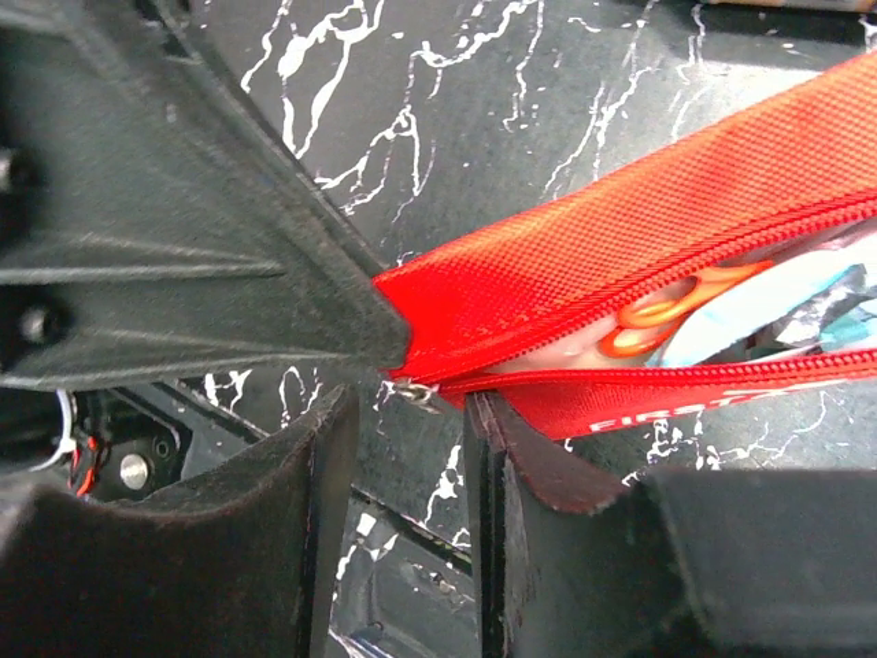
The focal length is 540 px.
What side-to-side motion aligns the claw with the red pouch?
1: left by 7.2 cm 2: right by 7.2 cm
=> 2
